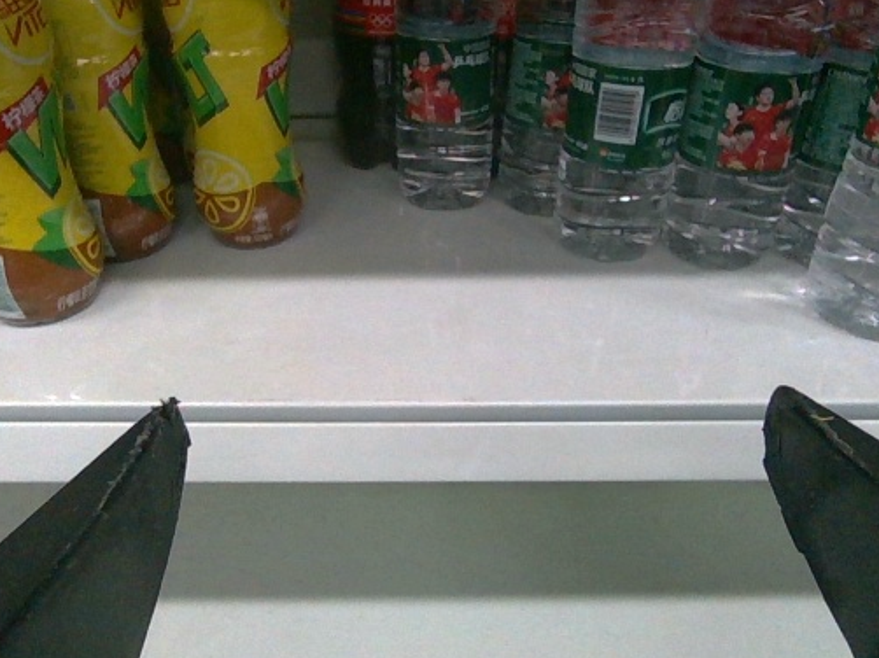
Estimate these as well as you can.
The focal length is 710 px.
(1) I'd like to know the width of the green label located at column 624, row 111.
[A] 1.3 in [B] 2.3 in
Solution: B
